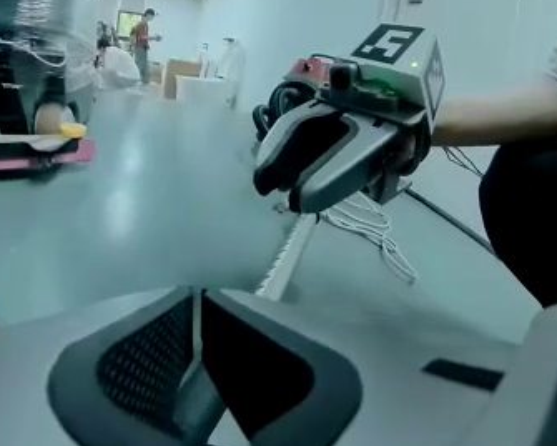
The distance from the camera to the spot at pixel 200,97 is 258.6 centimeters.
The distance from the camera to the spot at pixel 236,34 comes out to 266.1 centimeters.
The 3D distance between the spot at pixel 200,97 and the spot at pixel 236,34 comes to 106.0 centimeters.
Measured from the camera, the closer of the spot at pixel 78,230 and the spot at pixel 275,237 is the spot at pixel 78,230.
